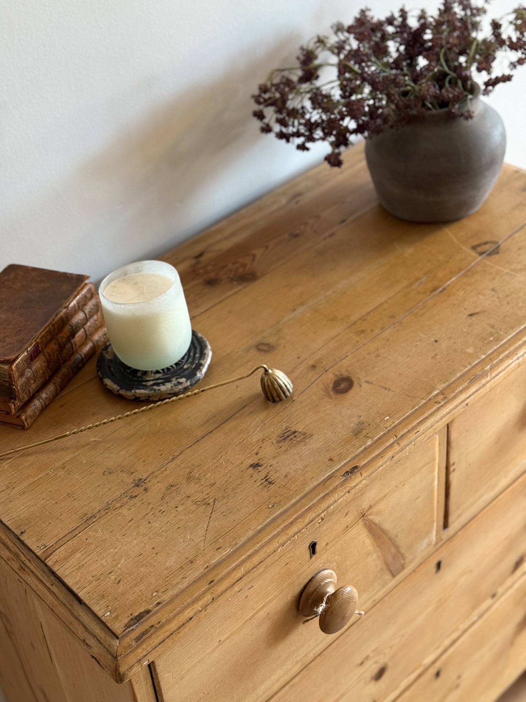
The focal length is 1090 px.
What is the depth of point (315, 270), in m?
1.237
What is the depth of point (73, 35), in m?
1.151
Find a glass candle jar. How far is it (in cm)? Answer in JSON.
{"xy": [146, 314], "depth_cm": 103.7}
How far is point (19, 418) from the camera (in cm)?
106.2
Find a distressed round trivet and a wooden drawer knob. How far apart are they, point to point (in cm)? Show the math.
Distressed round trivet: pixel (154, 378), depth: about 109.2 cm
Wooden drawer knob: pixel (328, 602), depth: about 100.3 cm
Difference in the image plane: about 26.4 cm
Depth difference = 109.2 - 100.3 = 8.9 cm
Straight-line distance = sqrt(difference in the image plane^2 + depth difference^2) = sqrt(26.4^2 + 8.9^2) = 27.9 cm
